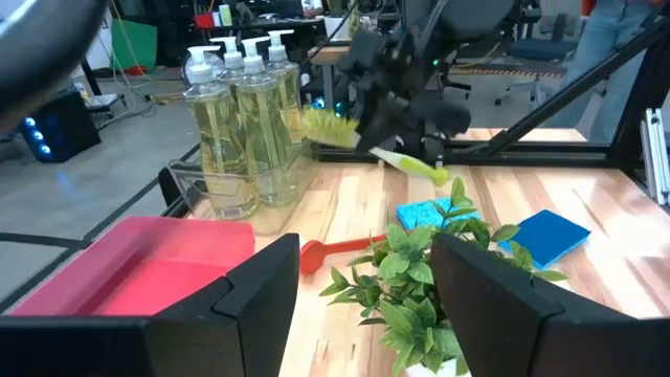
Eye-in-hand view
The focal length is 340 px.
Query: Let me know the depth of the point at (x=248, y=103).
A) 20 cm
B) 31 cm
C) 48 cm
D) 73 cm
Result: C
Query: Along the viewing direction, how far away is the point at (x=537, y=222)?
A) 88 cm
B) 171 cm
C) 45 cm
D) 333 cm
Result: C
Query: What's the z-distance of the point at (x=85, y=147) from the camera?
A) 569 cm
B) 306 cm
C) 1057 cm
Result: B
